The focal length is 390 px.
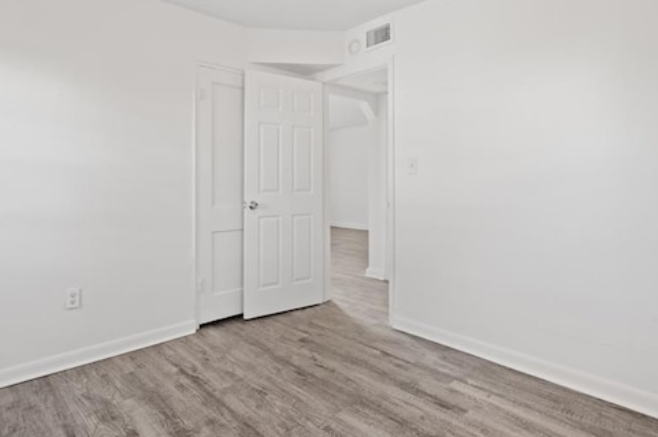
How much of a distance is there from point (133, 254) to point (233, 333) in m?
0.95

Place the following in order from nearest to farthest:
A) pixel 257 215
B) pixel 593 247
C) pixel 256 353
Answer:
pixel 593 247, pixel 256 353, pixel 257 215

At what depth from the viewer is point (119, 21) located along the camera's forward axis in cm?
259

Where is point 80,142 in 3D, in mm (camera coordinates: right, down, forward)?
(-1609, -494, 2463)

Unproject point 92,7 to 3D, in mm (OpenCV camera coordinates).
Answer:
(-1562, -1395, 2457)

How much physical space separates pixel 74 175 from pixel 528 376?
10.1ft

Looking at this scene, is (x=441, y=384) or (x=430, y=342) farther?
(x=430, y=342)

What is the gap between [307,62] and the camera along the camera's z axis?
135 inches

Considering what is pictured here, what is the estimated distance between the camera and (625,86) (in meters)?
2.03

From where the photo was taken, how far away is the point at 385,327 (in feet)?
10.5

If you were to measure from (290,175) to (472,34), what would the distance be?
71.6 inches

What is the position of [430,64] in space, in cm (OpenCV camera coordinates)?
(75, -115, 287)

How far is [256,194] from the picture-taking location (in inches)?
132

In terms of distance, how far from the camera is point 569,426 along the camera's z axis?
6.35 feet

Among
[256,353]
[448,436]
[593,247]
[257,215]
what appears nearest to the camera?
[448,436]

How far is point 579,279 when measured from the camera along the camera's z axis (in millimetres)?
2272

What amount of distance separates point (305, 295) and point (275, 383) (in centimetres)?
139

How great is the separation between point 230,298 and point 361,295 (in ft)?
4.53

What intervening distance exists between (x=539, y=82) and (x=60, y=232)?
3083mm

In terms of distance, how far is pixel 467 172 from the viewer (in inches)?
107

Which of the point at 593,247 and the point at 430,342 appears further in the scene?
the point at 430,342

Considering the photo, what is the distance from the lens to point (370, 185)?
4.95 metres
